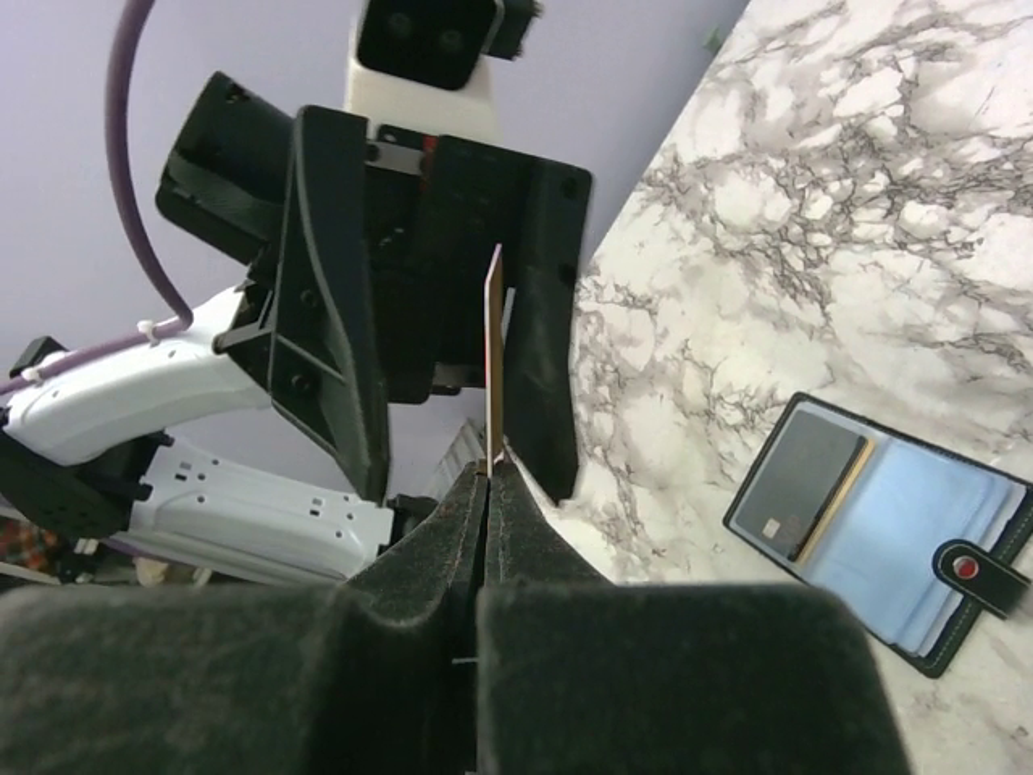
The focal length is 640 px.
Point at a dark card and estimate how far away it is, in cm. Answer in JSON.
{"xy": [812, 460], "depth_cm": 38.9}
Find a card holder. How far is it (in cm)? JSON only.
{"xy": [880, 517], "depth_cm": 33.9}
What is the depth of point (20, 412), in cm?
38.6
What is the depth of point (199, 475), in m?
0.482
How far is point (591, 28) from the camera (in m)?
0.718
